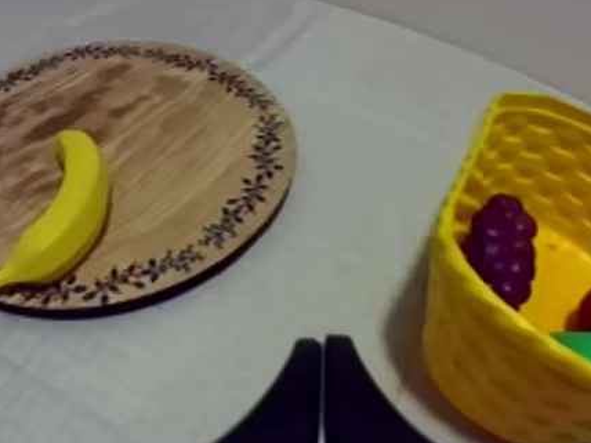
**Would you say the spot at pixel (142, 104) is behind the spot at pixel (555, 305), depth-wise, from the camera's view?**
Yes

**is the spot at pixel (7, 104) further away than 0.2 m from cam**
Yes

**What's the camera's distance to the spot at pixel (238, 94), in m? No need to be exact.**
0.44 m

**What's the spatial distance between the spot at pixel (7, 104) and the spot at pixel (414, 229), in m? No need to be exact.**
0.35 m

